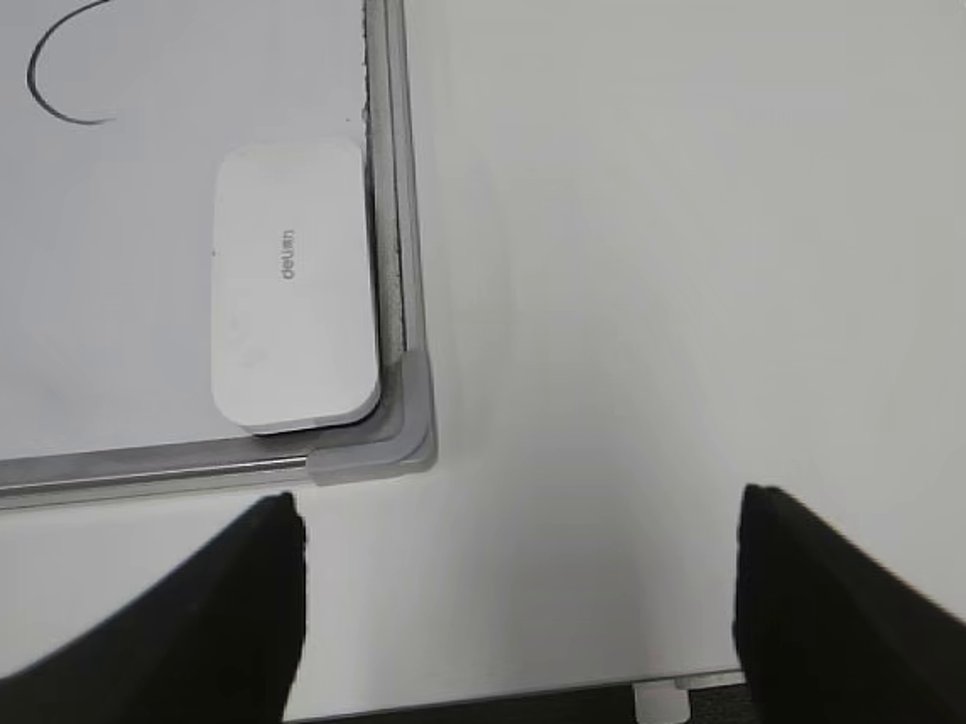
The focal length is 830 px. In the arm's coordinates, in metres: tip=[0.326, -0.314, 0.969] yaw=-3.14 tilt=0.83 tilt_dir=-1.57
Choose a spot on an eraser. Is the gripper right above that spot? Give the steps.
Eraser: pixel (293, 282)
Where the gripper would land: (506, 654)
Error right in the image ≈ -0.083 m
Error up in the image ≈ 0.136 m
Image right, in the arm's axes = (cos(yaw), sin(yaw)) = (cos(-3.14), sin(-3.14)) = (-1.000, -0.002)
Image up, in the arm's axes = (-sin(yaw), cos(yaw)) = (0.002, -1.000)
Move = error right * image right + error up * image up = -0.083 * (-1.000, -0.002) + 0.136 * (0.002, -1.000) = (0.083, -0.136) m
Target = tip + move = (0.326, -0.314) + (0.083, -0.136) = (0.409, -0.450) m
Length of the move = sqrt(0.083^2 + (-0.136)^2) = 0.159 m
Lined up (within 0.02 m)? 0.159 >= 0.02, so no
